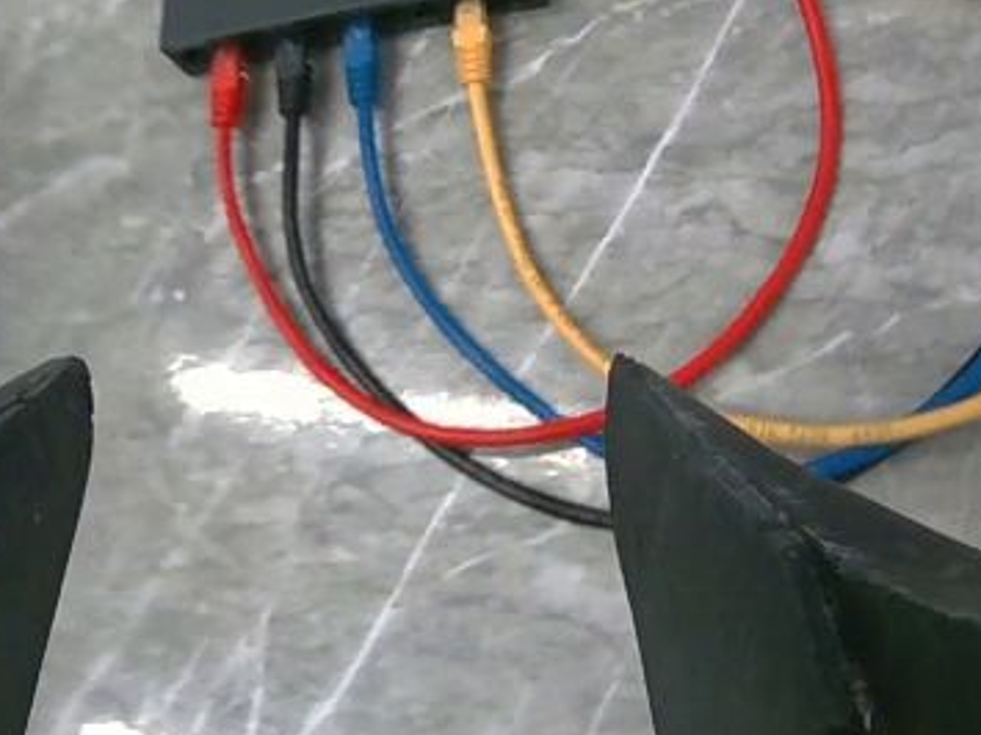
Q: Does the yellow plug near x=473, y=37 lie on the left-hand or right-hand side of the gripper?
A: right
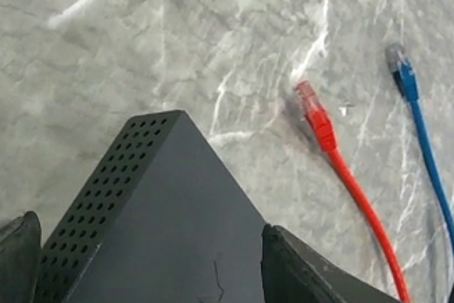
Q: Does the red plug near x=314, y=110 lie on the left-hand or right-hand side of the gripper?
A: right
